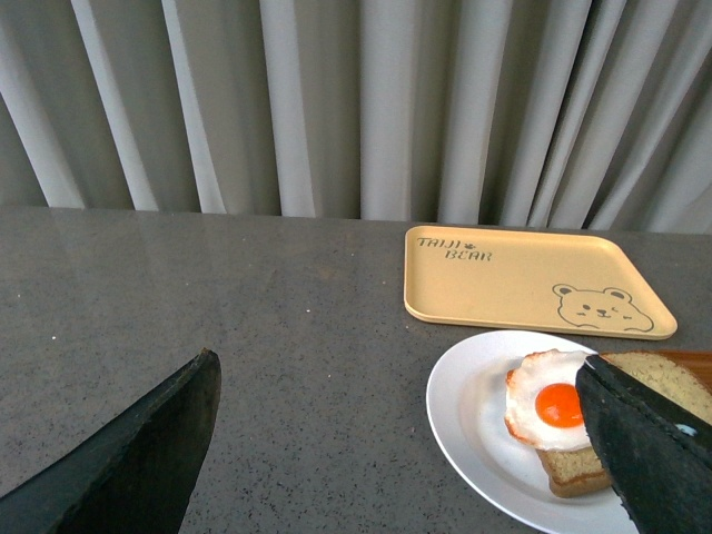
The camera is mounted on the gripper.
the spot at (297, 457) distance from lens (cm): 35.3
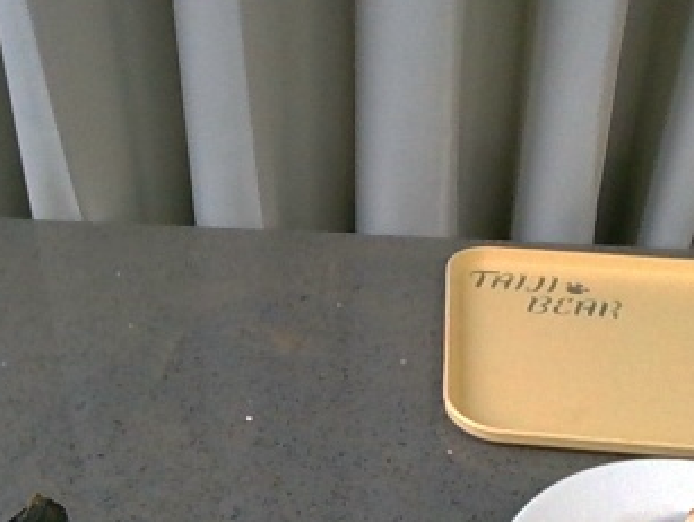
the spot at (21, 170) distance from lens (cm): 75.0
